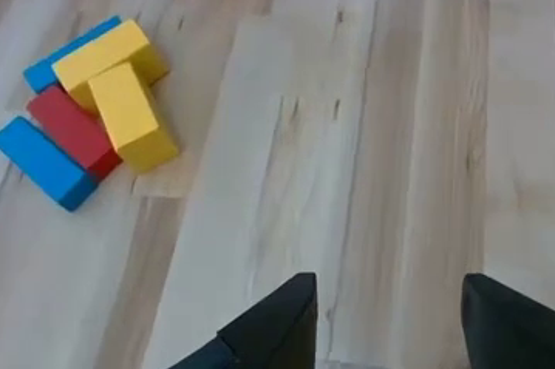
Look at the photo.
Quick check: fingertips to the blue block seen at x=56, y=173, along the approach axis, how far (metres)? 0.20
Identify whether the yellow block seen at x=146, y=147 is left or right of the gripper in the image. left
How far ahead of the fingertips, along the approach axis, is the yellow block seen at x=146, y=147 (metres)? 0.20
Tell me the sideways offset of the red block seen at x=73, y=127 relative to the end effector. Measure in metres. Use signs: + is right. -0.19
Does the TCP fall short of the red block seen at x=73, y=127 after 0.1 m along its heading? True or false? True
